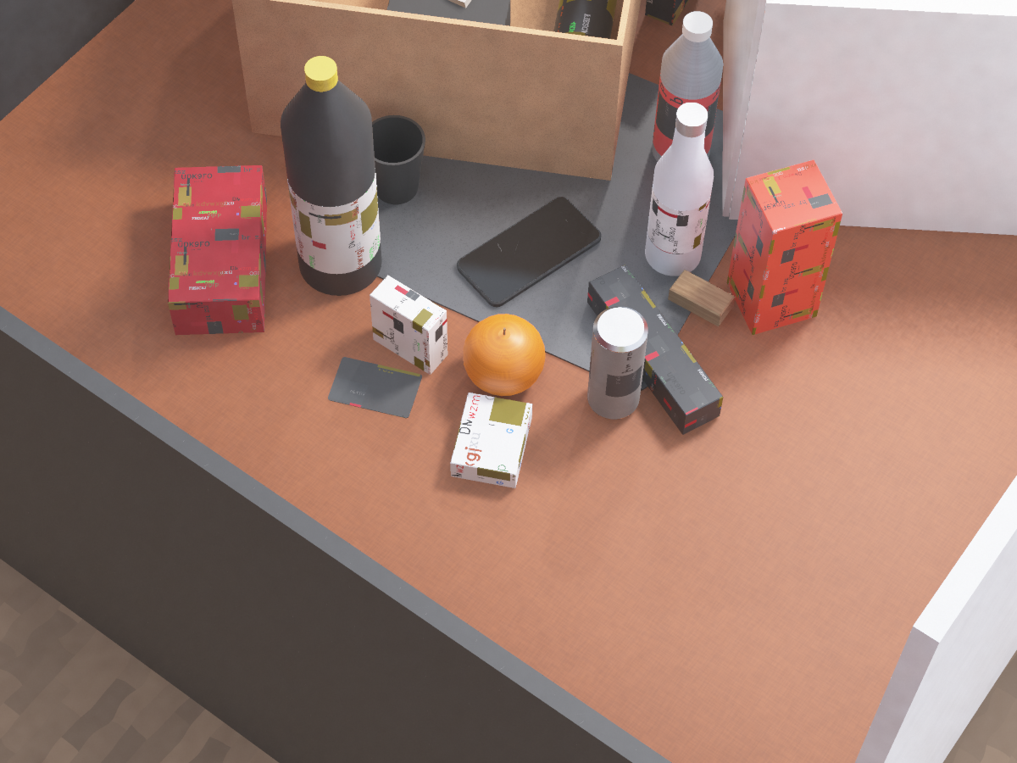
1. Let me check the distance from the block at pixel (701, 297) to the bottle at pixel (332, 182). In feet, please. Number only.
1.3
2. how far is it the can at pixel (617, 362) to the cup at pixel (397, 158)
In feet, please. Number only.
1.3
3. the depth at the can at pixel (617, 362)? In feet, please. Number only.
6.4
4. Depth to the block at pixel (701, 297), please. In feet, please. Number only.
6.9
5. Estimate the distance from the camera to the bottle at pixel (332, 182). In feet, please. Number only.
6.4
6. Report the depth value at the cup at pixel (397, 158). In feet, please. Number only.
7.2
